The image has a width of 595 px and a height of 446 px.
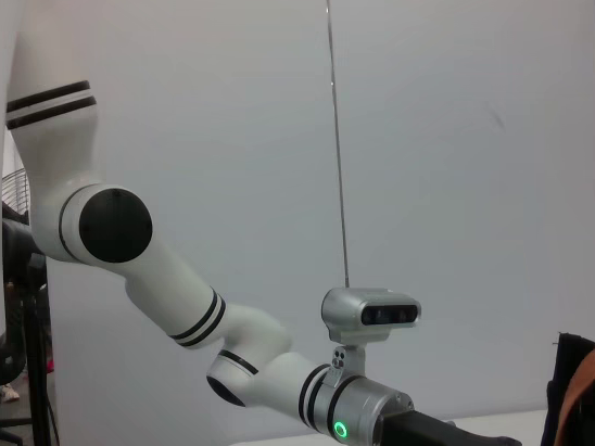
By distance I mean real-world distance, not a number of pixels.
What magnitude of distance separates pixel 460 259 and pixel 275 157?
311 mm

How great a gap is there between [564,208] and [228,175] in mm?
495

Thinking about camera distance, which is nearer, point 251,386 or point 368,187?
point 251,386

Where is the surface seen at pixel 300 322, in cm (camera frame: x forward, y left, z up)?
(95.9, -0.4, -14.6)

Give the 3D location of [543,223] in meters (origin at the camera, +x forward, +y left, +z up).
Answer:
(0.963, -0.363, 0.000)

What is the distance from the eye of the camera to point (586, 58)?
94.9 cm

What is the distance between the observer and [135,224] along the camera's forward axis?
0.57 meters

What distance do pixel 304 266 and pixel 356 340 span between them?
36.9 centimetres

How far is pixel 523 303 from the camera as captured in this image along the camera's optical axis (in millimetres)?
972

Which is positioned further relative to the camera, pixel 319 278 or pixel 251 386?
pixel 319 278

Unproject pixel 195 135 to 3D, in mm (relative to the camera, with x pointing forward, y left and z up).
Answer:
(934, 143, 124)

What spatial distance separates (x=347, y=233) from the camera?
3.121ft

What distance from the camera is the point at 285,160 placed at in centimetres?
94.0

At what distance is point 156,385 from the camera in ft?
3.16

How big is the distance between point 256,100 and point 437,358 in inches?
18.17

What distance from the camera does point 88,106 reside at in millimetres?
573

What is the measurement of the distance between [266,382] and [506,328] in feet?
1.55

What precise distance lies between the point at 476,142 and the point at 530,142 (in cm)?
8.1

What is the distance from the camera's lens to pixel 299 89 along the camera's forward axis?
3.064 feet

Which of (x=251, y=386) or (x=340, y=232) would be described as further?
(x=340, y=232)

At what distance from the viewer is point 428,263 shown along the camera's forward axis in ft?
3.15
